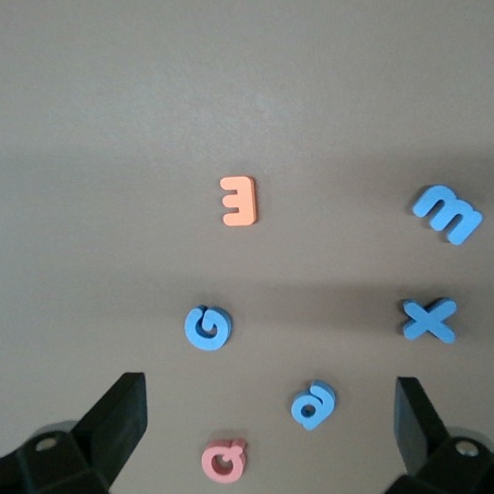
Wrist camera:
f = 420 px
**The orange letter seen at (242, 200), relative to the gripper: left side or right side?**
left

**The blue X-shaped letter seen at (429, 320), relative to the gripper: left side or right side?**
right

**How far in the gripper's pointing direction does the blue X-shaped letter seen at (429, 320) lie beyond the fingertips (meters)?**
approx. 0.108 meters

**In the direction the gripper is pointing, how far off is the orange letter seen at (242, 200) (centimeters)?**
approx. 11.6 centimeters

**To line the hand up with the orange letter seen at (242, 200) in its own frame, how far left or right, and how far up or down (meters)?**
left 0.026 meters and up 0.076 meters

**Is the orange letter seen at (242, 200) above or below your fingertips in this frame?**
above

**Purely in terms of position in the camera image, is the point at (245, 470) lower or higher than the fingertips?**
lower

